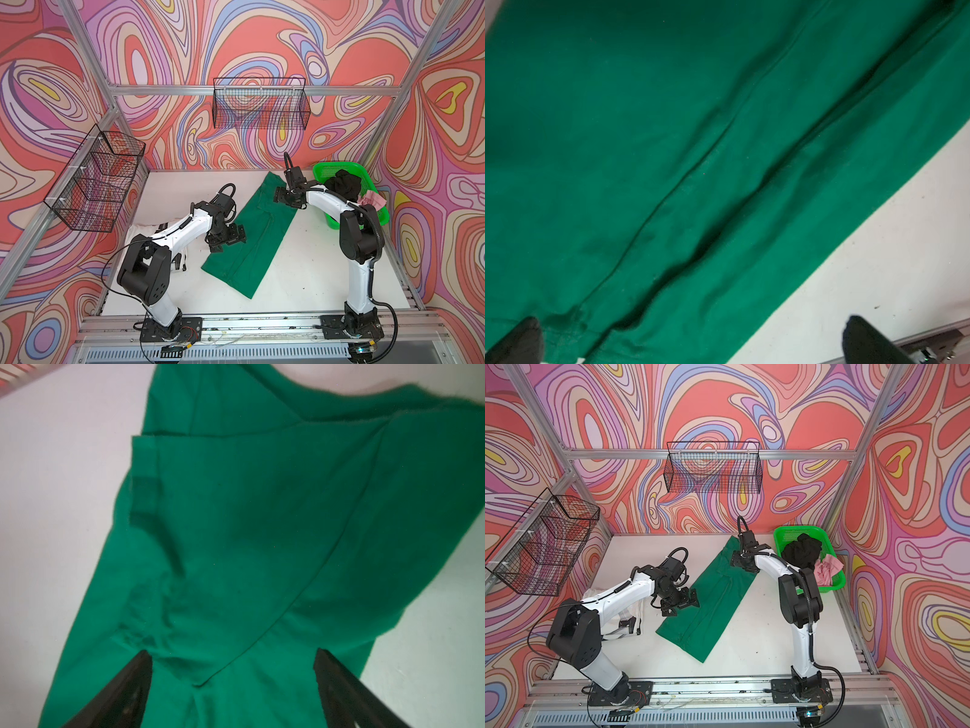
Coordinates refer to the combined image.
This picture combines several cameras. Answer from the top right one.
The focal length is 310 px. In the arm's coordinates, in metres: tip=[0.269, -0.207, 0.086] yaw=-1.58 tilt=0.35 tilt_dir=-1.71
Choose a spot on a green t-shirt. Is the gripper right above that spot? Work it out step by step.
Green t-shirt: pixel (679, 129)
Spot straight below the gripper: (640, 201)
Offset right in the picture: about 0.021 m
Offset up in the picture: about 0.034 m
Picture right, in the arm's axes = (cos(yaw), sin(yaw)) = (cos(-1.58), sin(-1.58)) = (-0.009, -1.000)
Picture up, in the arm's axes = (-sin(yaw), cos(yaw)) = (1.000, -0.009)
Move = offset right * picture right + offset up * picture up = 0.021 * (-0.009, -1.000) + 0.034 * (1.000, -0.009) = (0.034, -0.021) m
Goal = tip + move = (0.269, -0.207) + (0.034, -0.021) = (0.303, -0.228) m
Length of the move = sqrt(0.034^2 + (-0.021)^2) = 0.040 m
Lined up (within 0.02 m)? 0.040 >= 0.02, so no
